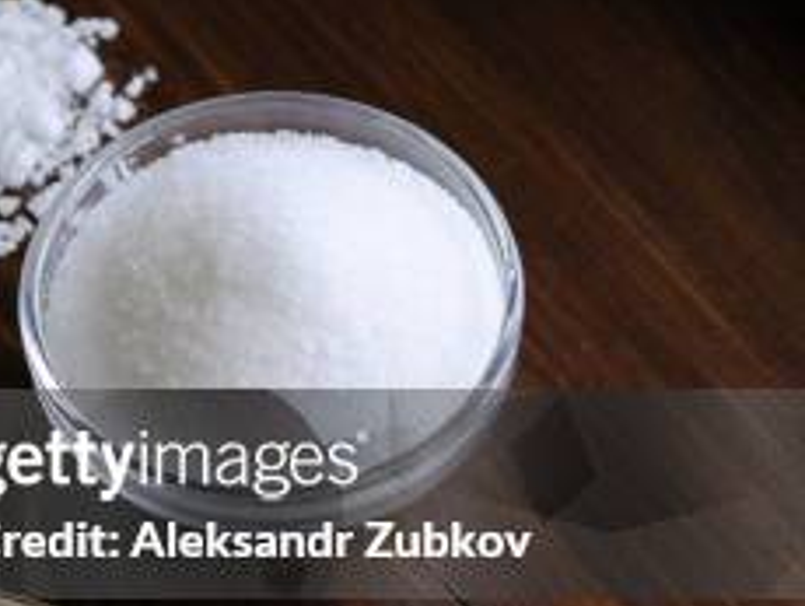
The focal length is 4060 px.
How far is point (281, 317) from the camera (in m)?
0.600
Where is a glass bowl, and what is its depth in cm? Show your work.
Pixel: (320, 120)
Edge pixels: (50, 204), (505, 394)
Apparent size = sqrt((505 - 50)**2 + (394 - 204)**2) = 493 px
True size ~ 7.6 cm
Distance from the camera = focal length * true size / apparent size = 4060 * 7.6 / 493 = 62.6 cm
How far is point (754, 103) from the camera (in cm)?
66.5
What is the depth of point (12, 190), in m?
0.660
